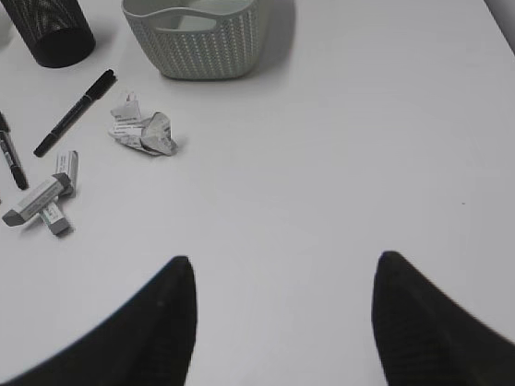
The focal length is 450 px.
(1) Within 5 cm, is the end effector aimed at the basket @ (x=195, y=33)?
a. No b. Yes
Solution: a
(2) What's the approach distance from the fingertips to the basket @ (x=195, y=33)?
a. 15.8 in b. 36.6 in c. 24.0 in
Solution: a
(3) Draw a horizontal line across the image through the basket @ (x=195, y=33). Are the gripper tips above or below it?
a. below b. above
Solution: a
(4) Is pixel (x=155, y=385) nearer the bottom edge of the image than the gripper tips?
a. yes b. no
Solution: a
